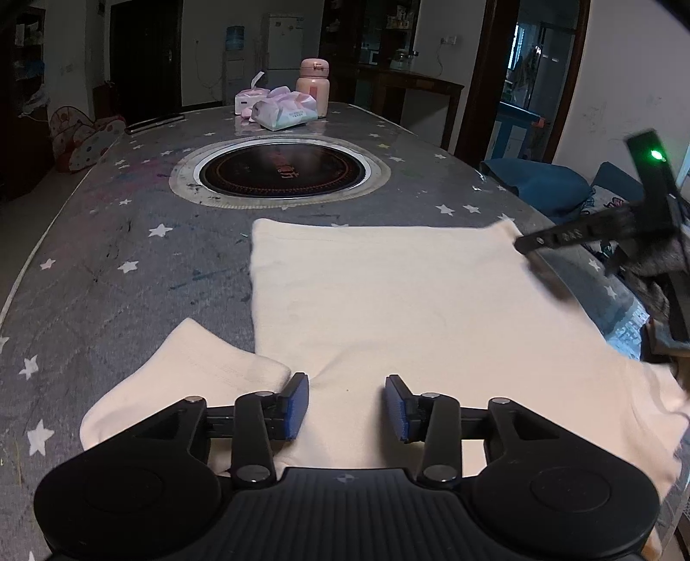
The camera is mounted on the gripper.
- How far away does the cream T-shirt at pixel 410,302 sit from the point where this was shot (meters)? Leave out the unit.
= 0.227
- The round black hob at pixel 280,172 vs the tissue pack at pixel 284,112, which is nearer the lens?
= round black hob
- Estimate depth: pixel 399,308. Measure in meters. Leave out the unit.
= 0.222
- Please compare pixel 284,253 and the pink flask at pixel 314,86 and say which is nearer to the camera.
= pixel 284,253
- How much more distant from the viewpoint is pixel 230,77 than pixel 152,475 (meters)? Leave out the unit.
= 3.345
- the grey star-patterned table at pixel 108,258 further than 0.11 m from cam
= Yes
- Let me know the depth of pixel 400,185. Measure in meters. Leave out the unit.
= 0.400
- What's the camera depth reading for pixel 245,170 (meters)? Leave out the unit.
= 0.403
